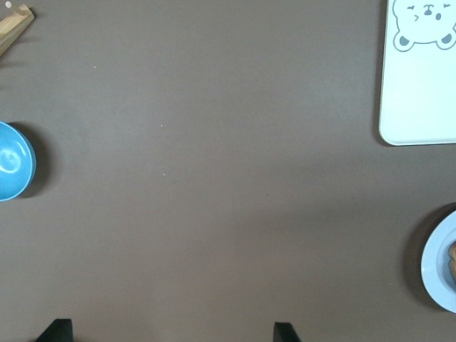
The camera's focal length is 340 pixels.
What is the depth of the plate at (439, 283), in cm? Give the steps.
Physical span ≈ 17.3 cm
Edges: (440, 305), (451, 214)
Apparent span = √((451 − 440)² + (305 − 214)²) = 92 px
Distance = focal length × physical span / apparent span = 340 × 17.3 / 92 = 63.9 cm
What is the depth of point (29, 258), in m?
0.652
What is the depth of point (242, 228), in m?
0.636
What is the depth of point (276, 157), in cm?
61.0
